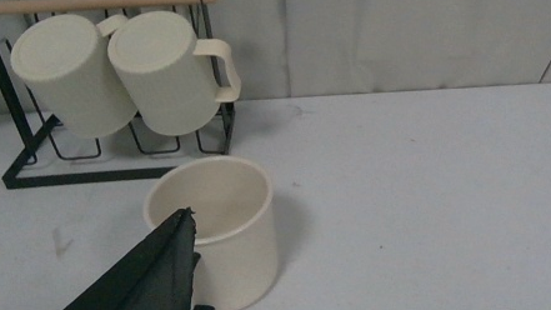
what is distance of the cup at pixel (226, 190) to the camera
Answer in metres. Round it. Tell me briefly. Depth: 0.42 m.
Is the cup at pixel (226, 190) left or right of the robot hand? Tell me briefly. Confirmed: left.
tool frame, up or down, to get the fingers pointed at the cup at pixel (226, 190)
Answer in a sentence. It's down.
